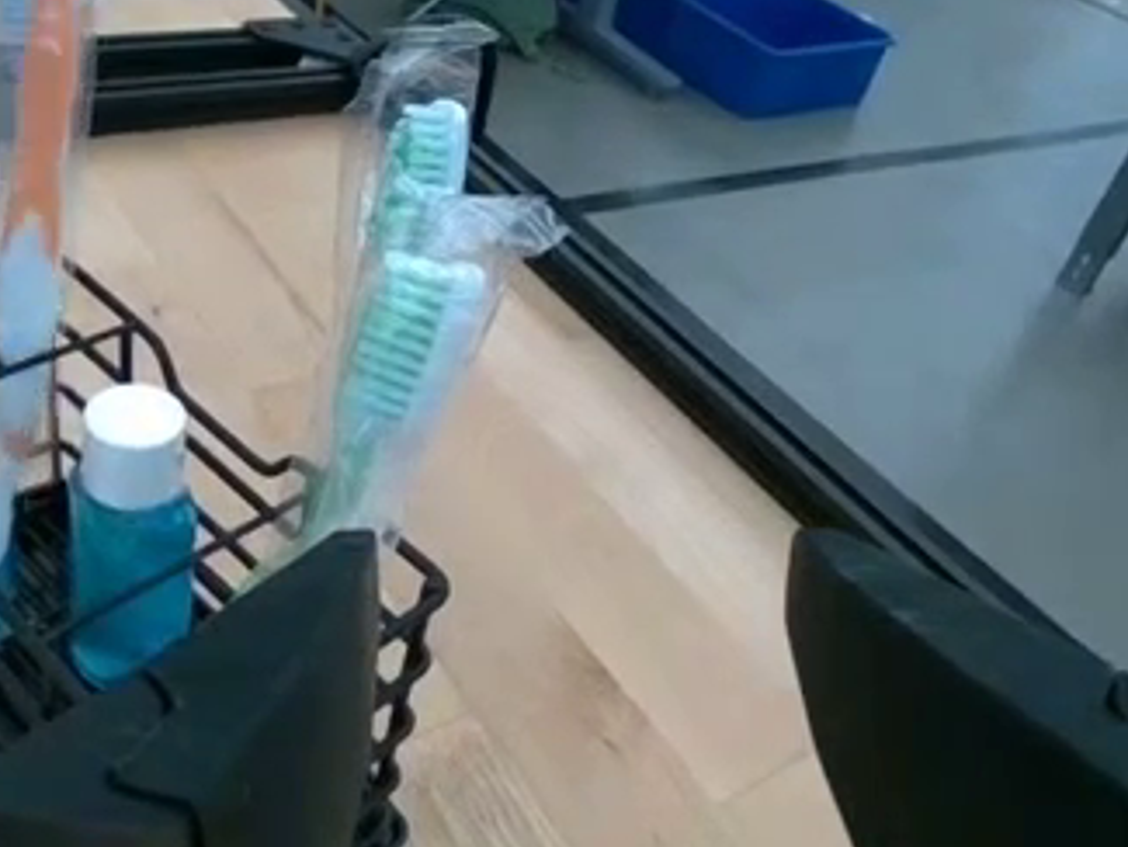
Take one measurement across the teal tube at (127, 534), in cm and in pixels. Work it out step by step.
Actual span ≈ 2.9 cm
Opposite edges: (71, 532), (196, 538)
Apparent span = √((196 - 71)² + (538 - 532)²) = 125 px
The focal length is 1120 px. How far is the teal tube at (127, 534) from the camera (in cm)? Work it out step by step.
Distance = focal length × actual span / apparent span = 1120 × 2.9 / 125 = 26.0 cm
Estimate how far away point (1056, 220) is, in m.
2.831
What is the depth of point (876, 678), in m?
0.086
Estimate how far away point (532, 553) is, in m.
0.384
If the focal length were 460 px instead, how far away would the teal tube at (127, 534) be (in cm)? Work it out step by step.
Distance = focal length × actual span / apparent span = 460 × 2.9 / 125 = 10.7 cm
